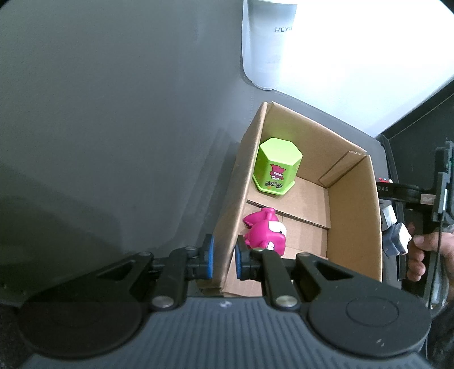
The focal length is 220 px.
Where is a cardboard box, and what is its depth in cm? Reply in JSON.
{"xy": [330, 212], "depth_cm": 28.1}
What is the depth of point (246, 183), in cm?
15.8
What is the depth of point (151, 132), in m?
0.132
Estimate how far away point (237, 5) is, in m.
0.211
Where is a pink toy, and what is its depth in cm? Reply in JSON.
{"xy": [267, 233], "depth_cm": 20.4}
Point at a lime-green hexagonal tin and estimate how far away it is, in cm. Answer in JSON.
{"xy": [278, 160], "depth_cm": 23.2}
